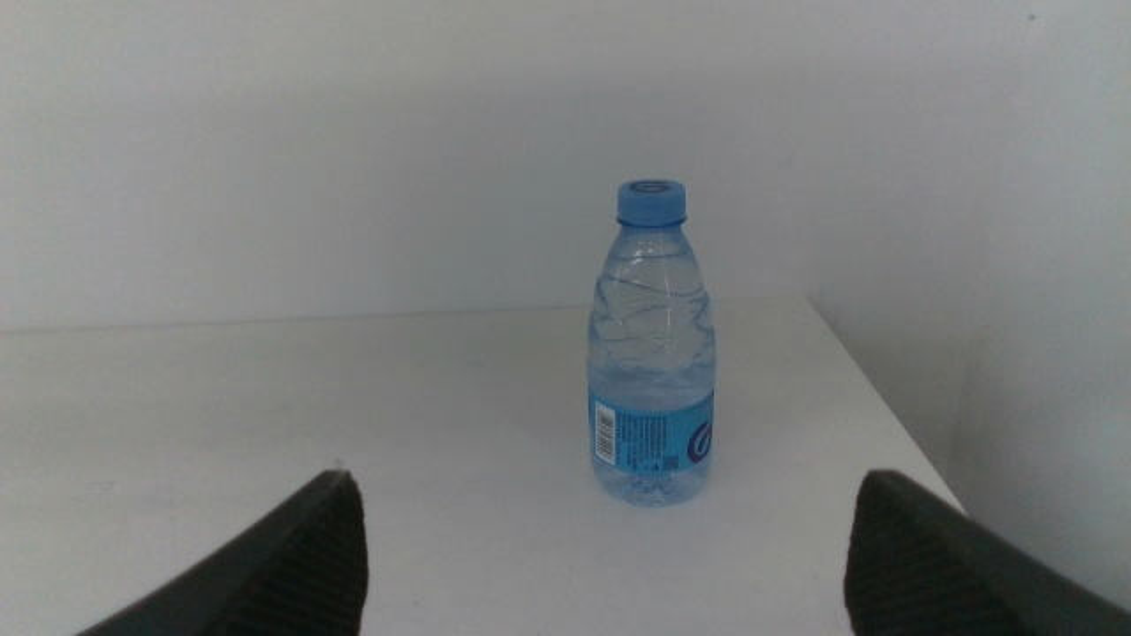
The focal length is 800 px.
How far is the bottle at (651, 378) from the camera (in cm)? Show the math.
Actual span ≈ 17.0 cm
Opposite edges: (651, 181), (651, 506)
Apparent span = 506 − 181 = 325 px
Distance from the camera = focal length × actual span ÷ apparent span = 800 × 17.0 ÷ 325 = 41.8 cm
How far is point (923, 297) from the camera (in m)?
0.662
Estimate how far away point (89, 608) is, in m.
0.367
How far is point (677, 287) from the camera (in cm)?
38.6
